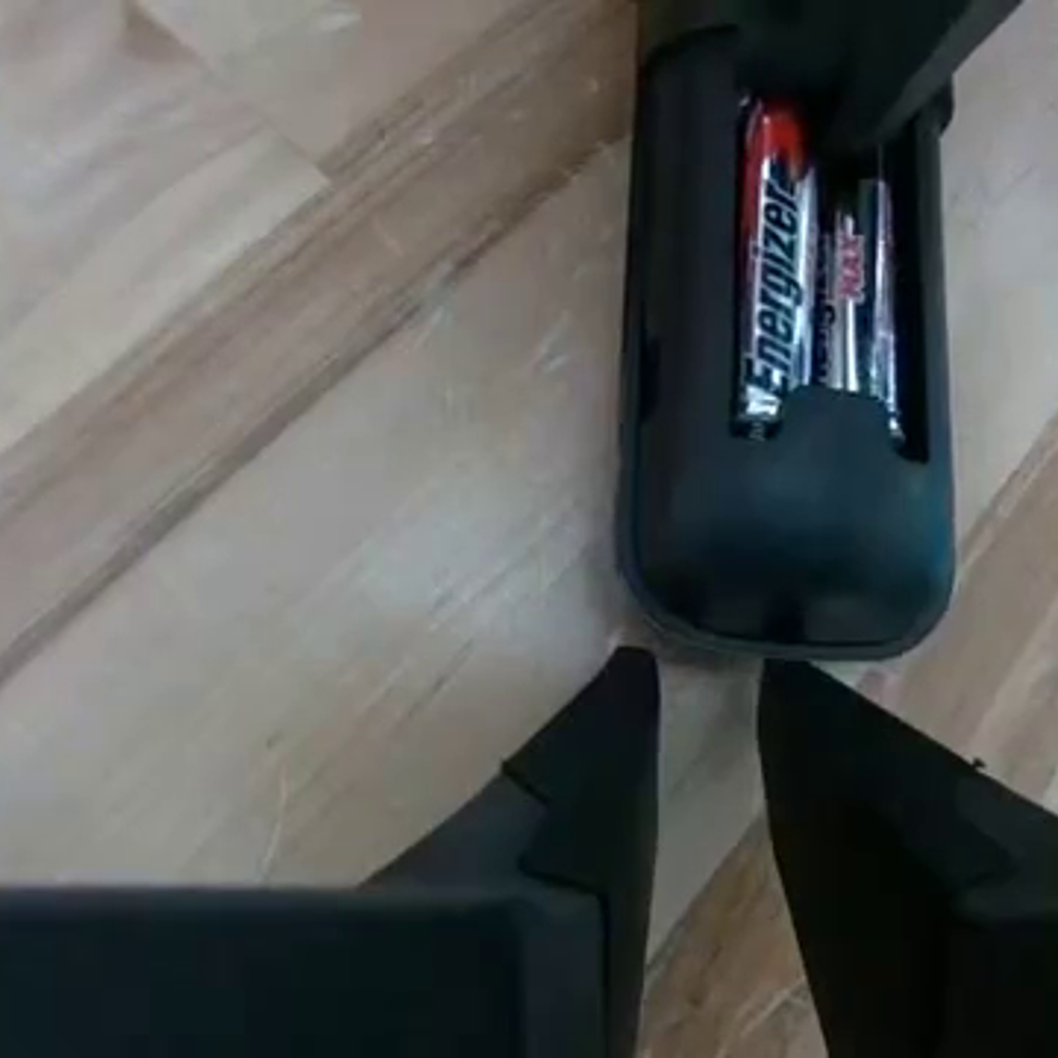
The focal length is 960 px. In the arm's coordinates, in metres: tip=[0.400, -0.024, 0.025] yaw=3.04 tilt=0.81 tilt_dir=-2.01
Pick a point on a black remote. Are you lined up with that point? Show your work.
Black remote: pixel (786, 439)
Spot straight below the gripper: (708, 705)
Error right in the image ~ 0.002 m
Error up in the image ~ 0.024 m
Image right, in the arm's axes = (cos(yaw), sin(yaw)) = (cos(3.04), sin(3.04)) = (-0.995, 0.101)
Image up, in the arm's axes = (-sin(yaw), cos(yaw)) = (-0.101, -0.995)
Move = error right * image right + error up * image up = 0.002 * (-0.995, 0.101) + 0.024 * (-0.101, -0.995) = (-0.004, -0.024) m
Goal = tip + move = (0.400, -0.024) + (-0.004, -0.024) = (0.396, -0.048) m
Length of the move = sqrt((-0.004)**2 + (-0.024)**2) = 0.024 m
Lined up (within 0.02 m)? 0.024 >= 0.02, so no
